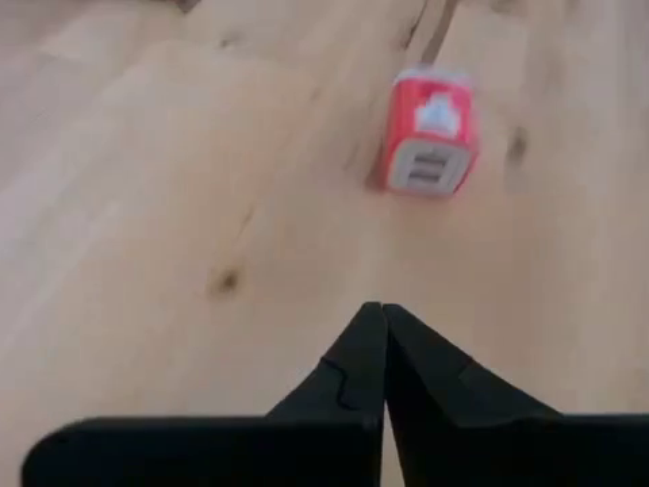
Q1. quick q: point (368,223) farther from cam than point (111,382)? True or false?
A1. true

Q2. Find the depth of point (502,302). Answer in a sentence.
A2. It's about 155 millimetres away.

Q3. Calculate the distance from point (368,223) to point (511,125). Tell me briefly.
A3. Close to 96 millimetres.

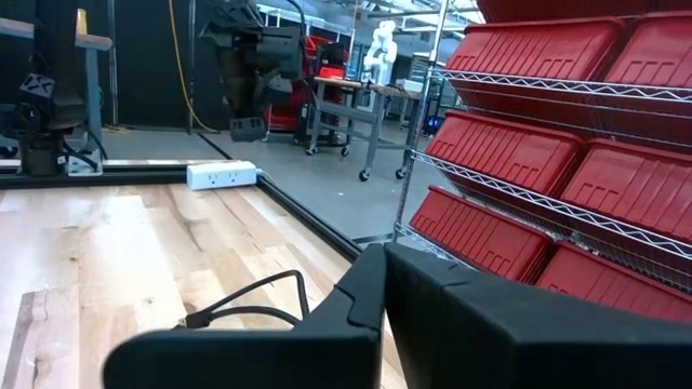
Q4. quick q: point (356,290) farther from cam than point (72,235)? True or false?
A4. false

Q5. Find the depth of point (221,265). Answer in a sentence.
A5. It's about 448 millimetres away.

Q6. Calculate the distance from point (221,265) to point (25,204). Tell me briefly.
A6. Close to 330 millimetres.

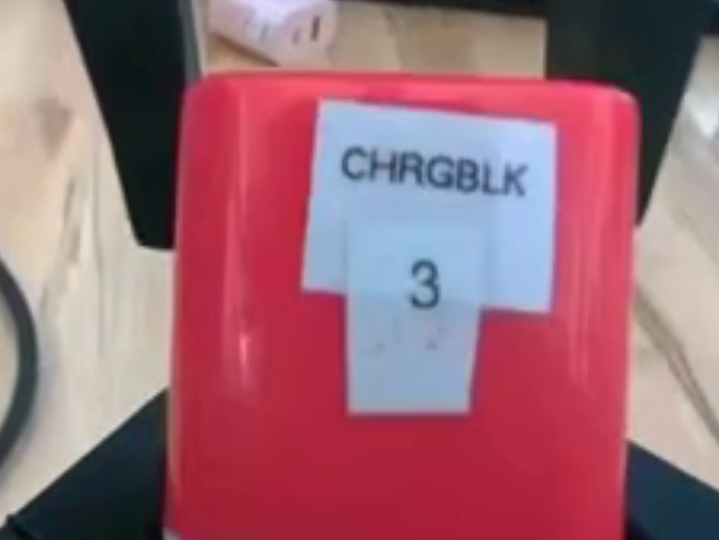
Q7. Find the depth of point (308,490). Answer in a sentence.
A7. It's about 67 millimetres away.

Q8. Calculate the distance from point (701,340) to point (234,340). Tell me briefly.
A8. Close to 306 millimetres.

